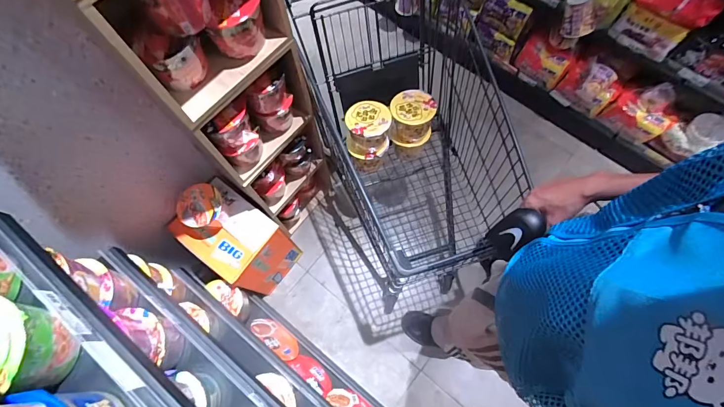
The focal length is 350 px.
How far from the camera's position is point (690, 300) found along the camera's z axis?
224 mm

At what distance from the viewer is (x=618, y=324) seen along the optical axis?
27.4cm

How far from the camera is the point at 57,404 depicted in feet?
1.239

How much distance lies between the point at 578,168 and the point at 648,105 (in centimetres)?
34.4

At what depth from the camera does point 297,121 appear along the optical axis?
3.373ft

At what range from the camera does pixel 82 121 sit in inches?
28.28

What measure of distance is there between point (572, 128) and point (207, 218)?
1.551m

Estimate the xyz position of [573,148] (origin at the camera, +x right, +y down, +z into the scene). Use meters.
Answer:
(0.954, -0.248, 1.594)

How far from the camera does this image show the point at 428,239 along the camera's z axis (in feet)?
3.453

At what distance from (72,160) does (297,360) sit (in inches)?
33.20

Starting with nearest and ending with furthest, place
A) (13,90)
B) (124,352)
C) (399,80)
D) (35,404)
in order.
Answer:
(35,404) → (124,352) → (13,90) → (399,80)

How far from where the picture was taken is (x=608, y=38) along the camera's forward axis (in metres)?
1.278

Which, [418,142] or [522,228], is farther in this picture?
[418,142]

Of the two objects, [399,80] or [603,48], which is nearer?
[399,80]

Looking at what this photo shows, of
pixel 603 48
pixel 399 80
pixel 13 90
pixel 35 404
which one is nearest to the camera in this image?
pixel 35 404

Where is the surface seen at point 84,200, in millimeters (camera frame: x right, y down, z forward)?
(-653, -6, 831)

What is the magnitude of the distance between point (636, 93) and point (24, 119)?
1792 millimetres

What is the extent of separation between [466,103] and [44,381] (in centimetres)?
100.5

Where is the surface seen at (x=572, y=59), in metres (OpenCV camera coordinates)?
(0.819, -0.562, 1.374)

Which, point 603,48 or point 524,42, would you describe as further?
point 524,42

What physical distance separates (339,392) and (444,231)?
2.091ft

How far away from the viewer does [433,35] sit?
1.541 meters

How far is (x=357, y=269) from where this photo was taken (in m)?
1.463
